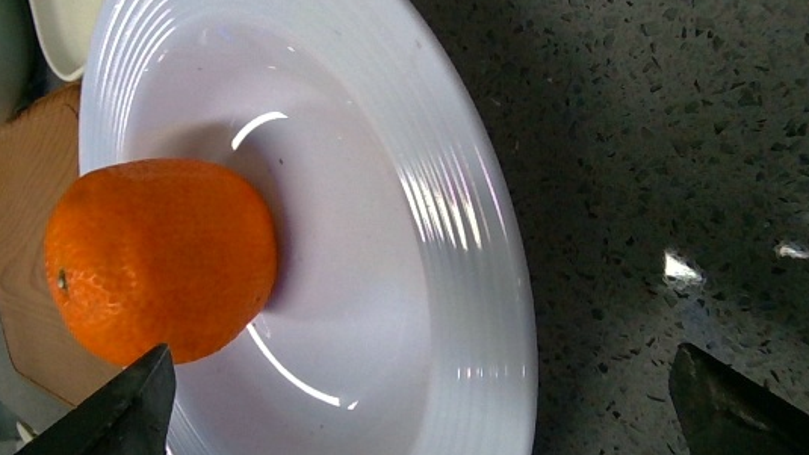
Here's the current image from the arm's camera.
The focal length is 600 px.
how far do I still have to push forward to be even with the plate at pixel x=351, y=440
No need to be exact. 6 centimeters.
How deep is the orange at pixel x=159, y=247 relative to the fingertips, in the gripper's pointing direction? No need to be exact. 7 centimeters.
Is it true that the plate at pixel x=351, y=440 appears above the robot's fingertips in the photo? No.
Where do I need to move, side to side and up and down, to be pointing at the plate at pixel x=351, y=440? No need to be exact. 1 centimeter to the left and 9 centimeters down.
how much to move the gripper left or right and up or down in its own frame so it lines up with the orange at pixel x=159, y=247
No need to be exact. The gripper should go 7 centimeters to the left and 2 centimeters down.
